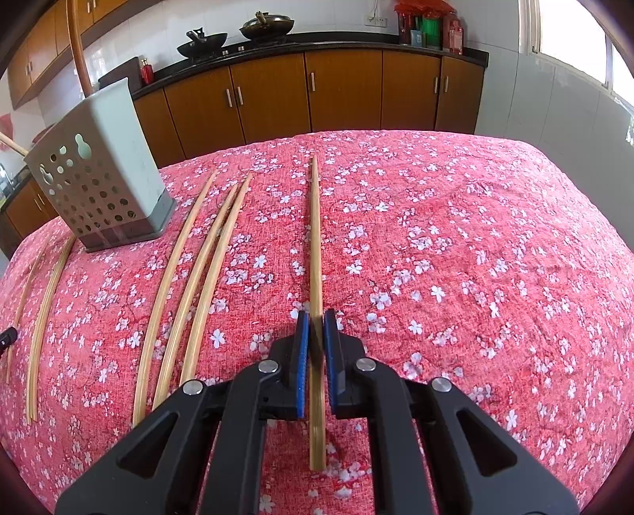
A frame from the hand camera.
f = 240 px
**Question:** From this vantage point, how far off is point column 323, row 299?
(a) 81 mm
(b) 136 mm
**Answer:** b

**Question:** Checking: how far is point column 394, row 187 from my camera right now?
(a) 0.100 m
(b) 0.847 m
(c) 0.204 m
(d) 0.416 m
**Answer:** c

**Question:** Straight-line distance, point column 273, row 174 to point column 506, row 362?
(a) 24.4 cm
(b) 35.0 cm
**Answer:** a

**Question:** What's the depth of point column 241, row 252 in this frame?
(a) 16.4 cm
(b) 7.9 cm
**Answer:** a

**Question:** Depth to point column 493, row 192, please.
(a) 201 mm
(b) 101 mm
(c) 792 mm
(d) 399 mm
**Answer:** a

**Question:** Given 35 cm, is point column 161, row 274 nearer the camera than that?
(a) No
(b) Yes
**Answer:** b

